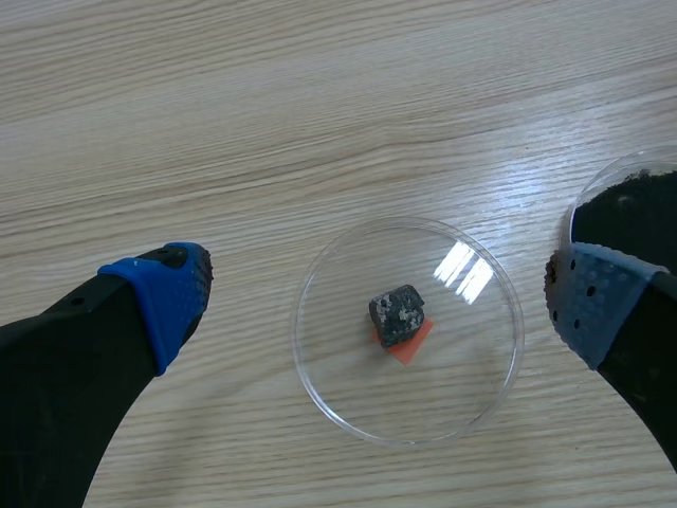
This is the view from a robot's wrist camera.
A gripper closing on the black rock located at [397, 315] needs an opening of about 2.0 cm.
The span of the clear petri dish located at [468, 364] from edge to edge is 9.7 cm.
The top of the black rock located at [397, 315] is 1.7 cm above the work surface.
